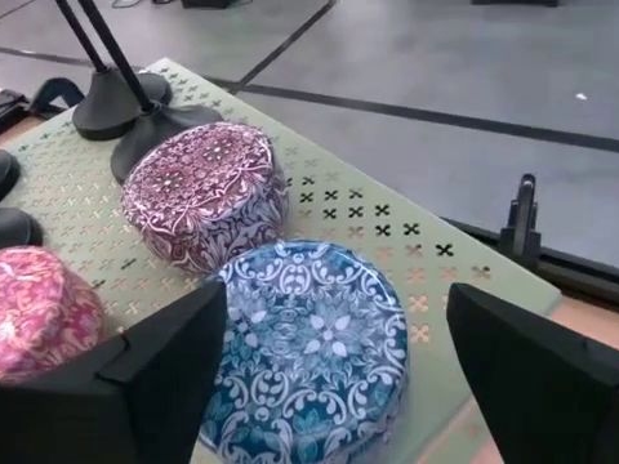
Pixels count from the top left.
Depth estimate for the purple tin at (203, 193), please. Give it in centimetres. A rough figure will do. Estimated at 15 centimetres.
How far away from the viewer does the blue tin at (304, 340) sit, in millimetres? Roughly 103 millimetres from the viewpoint.
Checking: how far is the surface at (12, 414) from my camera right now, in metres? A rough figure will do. Somewhere near 0.04 metres.
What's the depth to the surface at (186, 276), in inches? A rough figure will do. It's about 7 inches away.
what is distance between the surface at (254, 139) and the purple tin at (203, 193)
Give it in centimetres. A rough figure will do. ~3 centimetres
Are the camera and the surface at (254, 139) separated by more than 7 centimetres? Yes.
